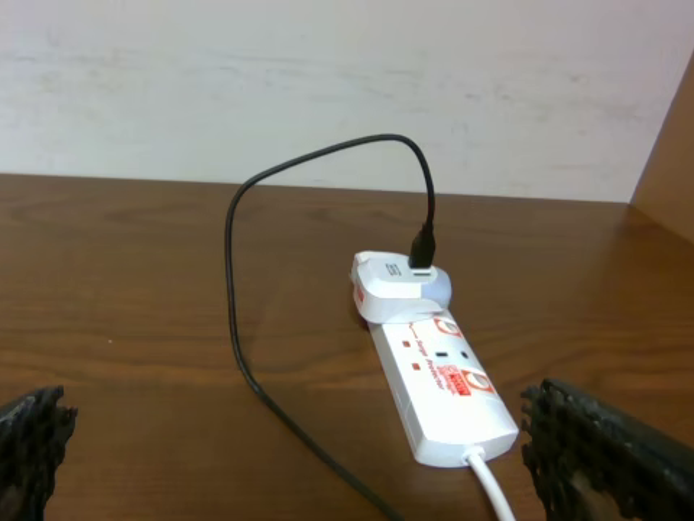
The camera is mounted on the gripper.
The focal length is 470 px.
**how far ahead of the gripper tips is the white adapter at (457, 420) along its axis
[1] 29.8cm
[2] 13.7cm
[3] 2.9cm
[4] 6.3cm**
[2]

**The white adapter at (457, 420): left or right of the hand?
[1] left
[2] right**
[2]

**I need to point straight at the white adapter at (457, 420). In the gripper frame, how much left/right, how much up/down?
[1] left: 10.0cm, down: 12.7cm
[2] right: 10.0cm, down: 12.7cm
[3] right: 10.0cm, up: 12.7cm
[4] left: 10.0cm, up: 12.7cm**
[2]

